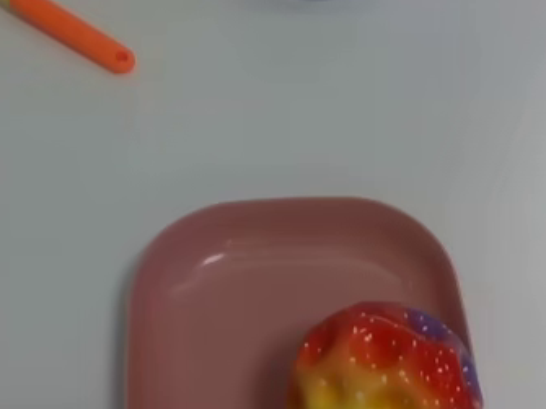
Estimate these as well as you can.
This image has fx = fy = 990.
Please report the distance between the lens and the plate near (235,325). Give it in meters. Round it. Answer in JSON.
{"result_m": 0.40}

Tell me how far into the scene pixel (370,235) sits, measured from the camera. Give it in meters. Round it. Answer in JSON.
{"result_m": 0.42}

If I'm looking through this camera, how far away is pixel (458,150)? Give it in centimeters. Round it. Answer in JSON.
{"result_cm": 46}

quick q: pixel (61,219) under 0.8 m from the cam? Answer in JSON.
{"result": true}

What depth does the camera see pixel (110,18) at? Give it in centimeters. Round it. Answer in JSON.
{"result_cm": 51}

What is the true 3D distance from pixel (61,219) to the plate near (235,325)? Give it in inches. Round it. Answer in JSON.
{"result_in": 4}

